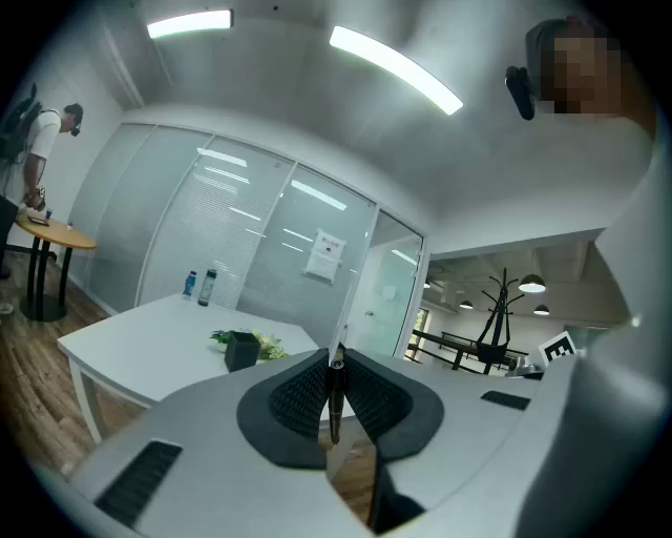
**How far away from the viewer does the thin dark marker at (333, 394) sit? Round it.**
It's 0.1 meters away.

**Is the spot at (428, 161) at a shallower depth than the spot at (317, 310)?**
nope

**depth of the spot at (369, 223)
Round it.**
1.9 meters, roughly.

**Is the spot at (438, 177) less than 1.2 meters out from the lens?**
nope

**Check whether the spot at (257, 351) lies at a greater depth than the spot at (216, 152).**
nope

